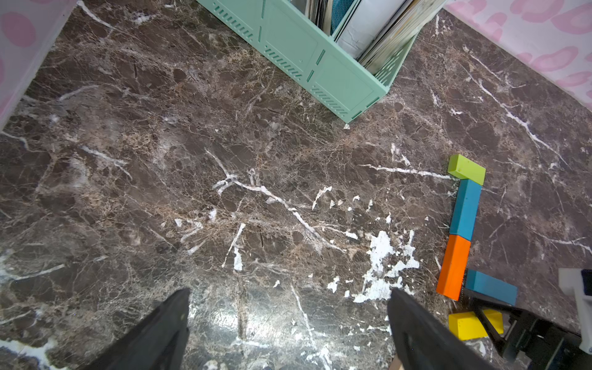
[request] Give me the range from the camera to the surface at x=64, y=293. [mm]
[reply] Roughly 218 millimetres.
[request] Can you measure the surface at x=389, y=145 to the surface at x=92, y=40 in mm?
[reply] 416 millimetres
[request] From the camera, how far is the surface at x=92, y=40 in mm?
[reply] Roughly 248 millimetres from the viewpoint.
[request] Range to the surface at x=389, y=145 in mm?
[reply] Around 330 millimetres.
[request] Say how much deeper the surface at x=116, y=113 sits than the surface at x=442, y=351. [mm]
[reply] by 183 millimetres
